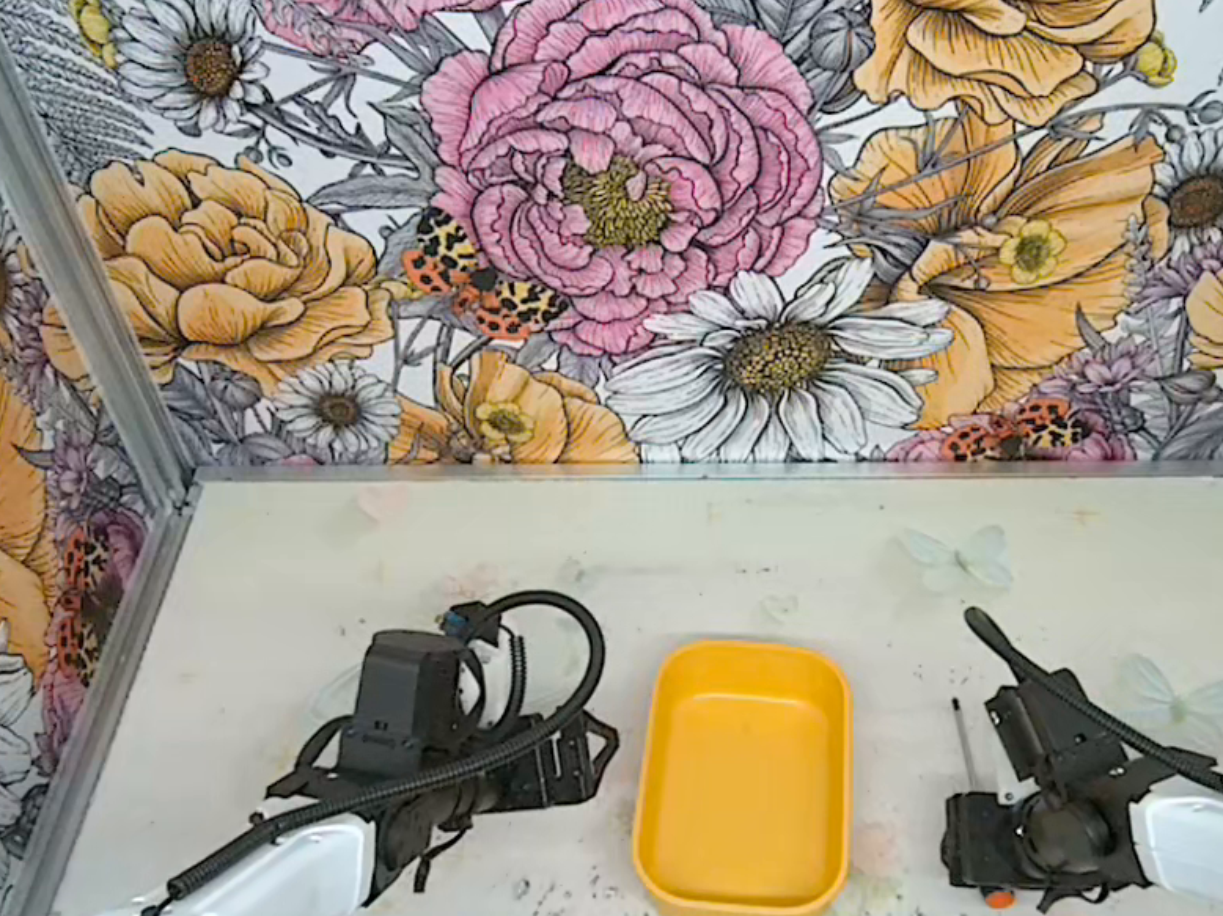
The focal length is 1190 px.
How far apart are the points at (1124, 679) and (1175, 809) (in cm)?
44.8
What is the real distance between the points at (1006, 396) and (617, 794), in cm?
57.3
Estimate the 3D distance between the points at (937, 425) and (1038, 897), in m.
0.513
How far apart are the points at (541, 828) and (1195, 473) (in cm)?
79.4
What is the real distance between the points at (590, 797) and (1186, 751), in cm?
38.8
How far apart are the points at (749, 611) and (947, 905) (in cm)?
33.2
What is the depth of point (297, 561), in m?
1.166
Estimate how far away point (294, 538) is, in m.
1.189
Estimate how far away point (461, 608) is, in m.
0.848
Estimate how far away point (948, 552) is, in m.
1.175
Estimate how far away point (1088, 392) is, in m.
1.216
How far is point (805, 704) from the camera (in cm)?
104.4
